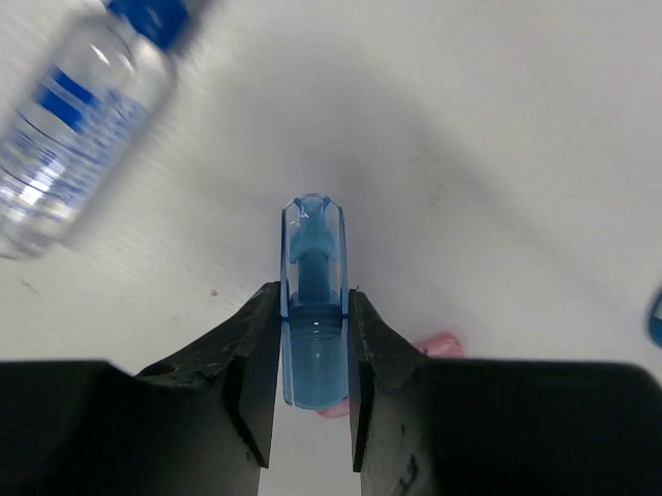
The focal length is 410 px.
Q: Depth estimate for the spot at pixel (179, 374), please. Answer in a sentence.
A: The depth is 68 mm.
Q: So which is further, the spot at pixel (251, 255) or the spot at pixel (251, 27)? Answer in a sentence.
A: The spot at pixel (251, 255) is further away.
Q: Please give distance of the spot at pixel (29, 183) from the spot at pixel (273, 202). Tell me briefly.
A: Around 88 mm.
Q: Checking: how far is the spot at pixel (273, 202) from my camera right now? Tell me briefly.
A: Looks like 180 mm.
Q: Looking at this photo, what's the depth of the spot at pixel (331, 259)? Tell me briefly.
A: Maybe 144 mm.
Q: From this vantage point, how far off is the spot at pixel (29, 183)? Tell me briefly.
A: Around 135 mm.
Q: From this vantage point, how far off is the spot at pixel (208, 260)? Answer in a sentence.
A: The spot at pixel (208, 260) sits about 184 mm away.
